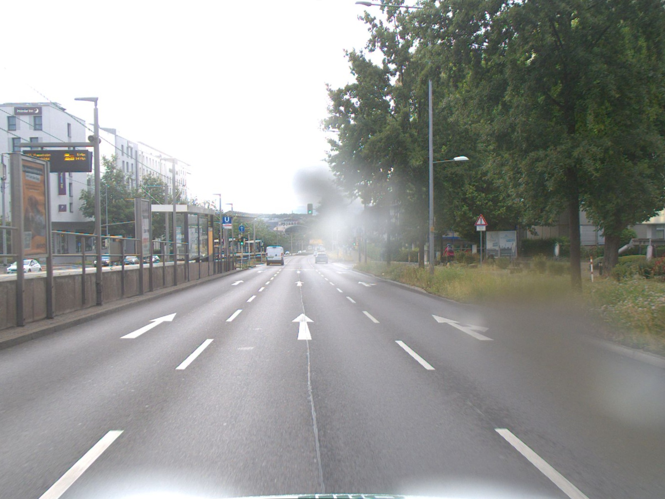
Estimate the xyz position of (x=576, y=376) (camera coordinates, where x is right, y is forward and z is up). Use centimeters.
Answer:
(308, 859, -153)

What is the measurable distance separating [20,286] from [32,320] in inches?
35.7

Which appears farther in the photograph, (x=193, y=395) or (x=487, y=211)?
(x=487, y=211)

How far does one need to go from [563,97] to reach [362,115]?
669 inches

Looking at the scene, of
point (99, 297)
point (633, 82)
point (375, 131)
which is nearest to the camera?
point (633, 82)

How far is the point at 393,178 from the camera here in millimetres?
31756

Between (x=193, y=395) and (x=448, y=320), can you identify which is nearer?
(x=193, y=395)

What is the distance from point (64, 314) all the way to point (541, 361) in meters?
9.96

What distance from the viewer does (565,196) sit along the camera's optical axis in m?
14.8

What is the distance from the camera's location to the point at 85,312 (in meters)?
15.2

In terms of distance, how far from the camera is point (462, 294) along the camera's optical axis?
22477 millimetres

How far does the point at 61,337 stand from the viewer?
1176cm

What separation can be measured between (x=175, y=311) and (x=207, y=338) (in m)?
5.63

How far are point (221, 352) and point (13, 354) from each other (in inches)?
119

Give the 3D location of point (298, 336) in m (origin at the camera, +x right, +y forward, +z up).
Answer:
(-0.62, 12.12, -1.50)

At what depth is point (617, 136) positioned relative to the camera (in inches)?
616

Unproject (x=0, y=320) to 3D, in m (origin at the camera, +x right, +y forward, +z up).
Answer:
(-5.71, 11.39, -1.16)

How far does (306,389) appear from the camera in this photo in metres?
7.45

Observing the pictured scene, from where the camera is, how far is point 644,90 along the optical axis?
16.9 metres

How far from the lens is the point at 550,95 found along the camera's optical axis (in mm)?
16143

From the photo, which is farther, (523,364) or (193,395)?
(523,364)

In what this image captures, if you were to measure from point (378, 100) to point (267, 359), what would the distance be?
29.2 meters

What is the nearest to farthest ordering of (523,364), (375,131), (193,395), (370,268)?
(193,395)
(523,364)
(375,131)
(370,268)
